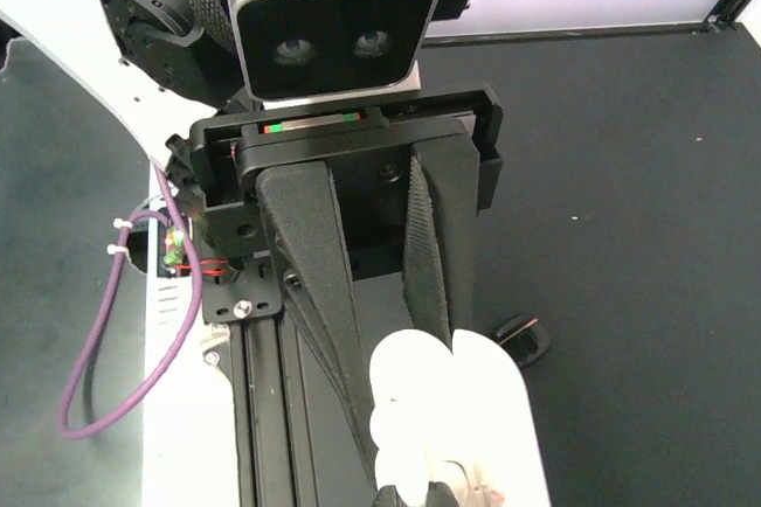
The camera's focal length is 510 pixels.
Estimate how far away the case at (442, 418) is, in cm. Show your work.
True span ≈ 4.1 cm
Edges: (371, 418), (532, 418)
Span in the image = 532 − 371 = 161 px
Distance = focal length × true span / span in the image = 510 × 4.1 / 161 = 13.0 cm
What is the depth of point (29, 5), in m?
0.335
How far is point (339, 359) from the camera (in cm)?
14.1
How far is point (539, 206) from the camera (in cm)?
55.6
